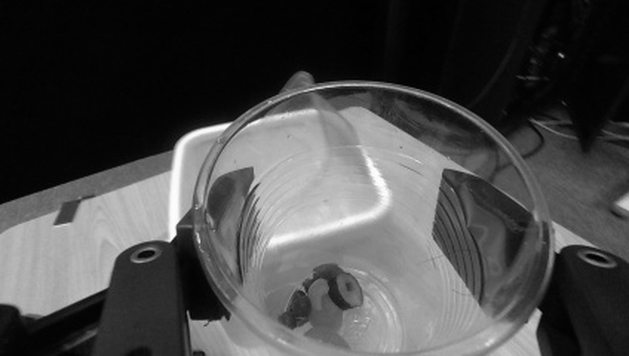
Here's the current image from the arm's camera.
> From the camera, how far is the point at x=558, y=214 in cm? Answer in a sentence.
In this image, the depth of the point at x=558, y=214 is roughly 121 cm.
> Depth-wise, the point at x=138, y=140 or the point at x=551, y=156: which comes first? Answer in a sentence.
Looking at the point at x=138, y=140 and the point at x=551, y=156, what sits nearer the lens is the point at x=138, y=140.
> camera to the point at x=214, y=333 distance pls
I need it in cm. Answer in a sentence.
Seen from the camera, the point at x=214, y=333 lies at a depth of 31 cm.
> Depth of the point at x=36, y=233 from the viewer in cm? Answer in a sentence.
By my estimate, the point at x=36, y=233 is 41 cm from the camera.
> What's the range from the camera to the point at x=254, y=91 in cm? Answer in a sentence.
Relative to the camera, the point at x=254, y=91 sits at a depth of 136 cm.
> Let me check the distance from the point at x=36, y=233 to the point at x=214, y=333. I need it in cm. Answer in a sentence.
A straight line from the point at x=36, y=233 to the point at x=214, y=333 would be 29 cm long.
